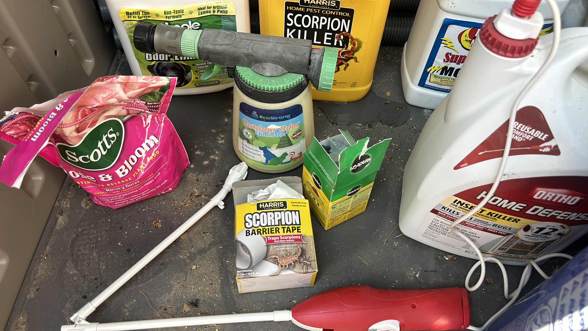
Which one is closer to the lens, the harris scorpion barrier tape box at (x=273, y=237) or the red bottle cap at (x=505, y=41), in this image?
red bottle cap
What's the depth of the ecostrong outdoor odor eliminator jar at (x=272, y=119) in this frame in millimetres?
541
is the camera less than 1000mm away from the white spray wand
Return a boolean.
true
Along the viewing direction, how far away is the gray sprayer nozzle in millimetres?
521
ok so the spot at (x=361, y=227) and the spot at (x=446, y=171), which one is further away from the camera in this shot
spot at (x=361, y=227)
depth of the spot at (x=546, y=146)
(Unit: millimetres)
436
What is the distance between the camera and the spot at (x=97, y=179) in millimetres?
530
